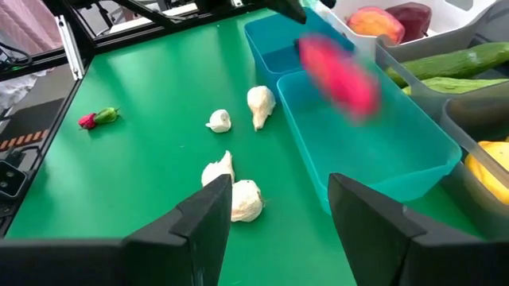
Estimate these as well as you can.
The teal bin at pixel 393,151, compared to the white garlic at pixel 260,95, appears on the right side in the image.
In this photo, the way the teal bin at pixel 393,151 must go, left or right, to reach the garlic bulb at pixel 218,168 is left.
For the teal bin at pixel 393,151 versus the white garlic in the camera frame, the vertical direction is down.
